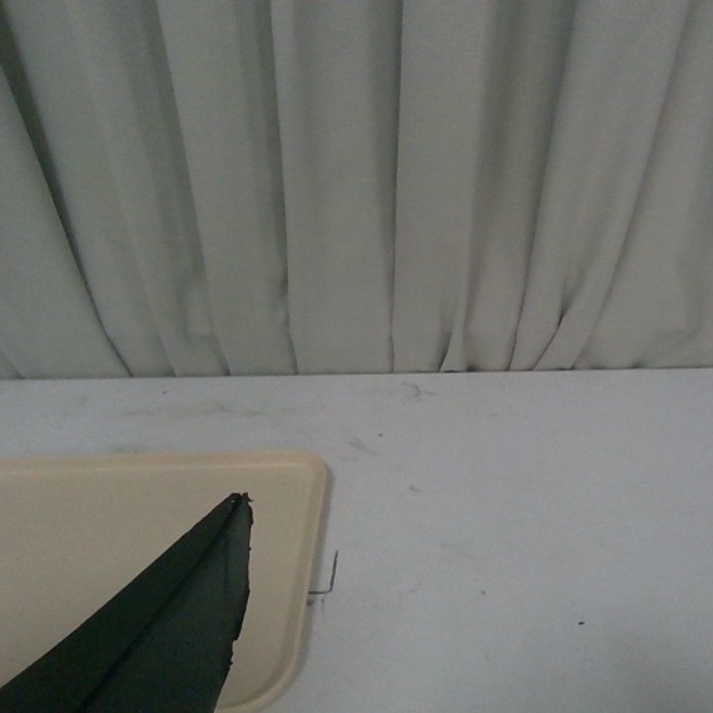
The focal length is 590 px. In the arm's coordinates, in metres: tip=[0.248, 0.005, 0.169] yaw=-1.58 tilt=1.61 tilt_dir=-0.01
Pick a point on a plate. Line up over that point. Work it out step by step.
Plate: at (77, 550)
Where the gripper would land: below the image
Gap right in the image ≈ -0.261 m
Gap up in the image ≈ 0.236 m
Image right, in the arm's axes = (cos(yaw), sin(yaw)) = (cos(-1.58), sin(-1.58)) = (-0.009, -1.000)
Image up, in the arm's axes = (-sin(yaw), cos(yaw)) = (1.000, -0.009)
Move = gap right · image right + gap up · image up = -0.261 · (-0.009, -1.000) + 0.236 · (1.000, -0.009) = (0.238, 0.259) m
New position = tip + move = (0.248, 0.005) + (0.238, 0.259) = (0.486, 0.264) m
Distance to move = √(0.238² + 0.259²) = 0.352 m
Lined up already (within 0.02 m)? 0.352 ≥ 0.02, so no
